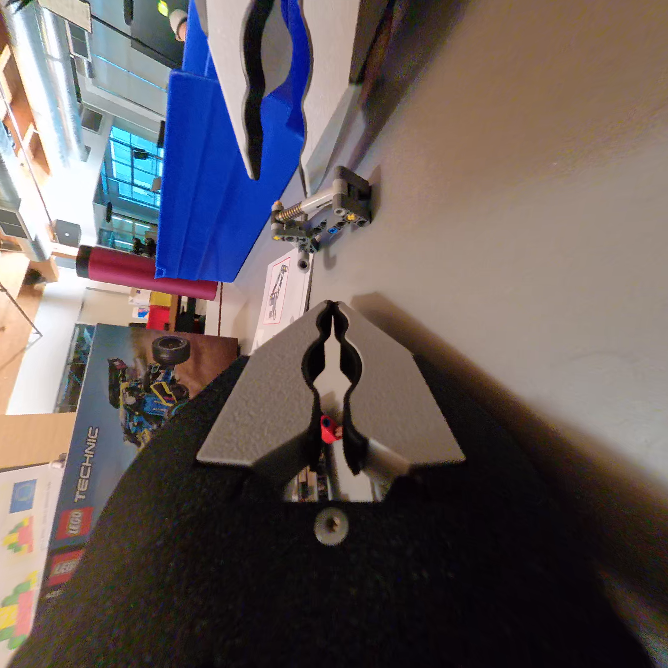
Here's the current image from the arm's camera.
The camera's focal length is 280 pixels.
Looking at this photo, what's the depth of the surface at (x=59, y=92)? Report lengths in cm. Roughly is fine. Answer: 476 centimeters.
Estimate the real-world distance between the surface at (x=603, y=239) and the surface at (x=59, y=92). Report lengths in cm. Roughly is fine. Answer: 781 centimeters.
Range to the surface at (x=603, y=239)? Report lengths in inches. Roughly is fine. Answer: 3 inches.
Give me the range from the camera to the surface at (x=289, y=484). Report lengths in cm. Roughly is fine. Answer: 15 centimeters.
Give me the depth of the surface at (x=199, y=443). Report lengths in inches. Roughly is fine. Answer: 3 inches.
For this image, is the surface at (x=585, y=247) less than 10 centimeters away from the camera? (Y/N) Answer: Y.
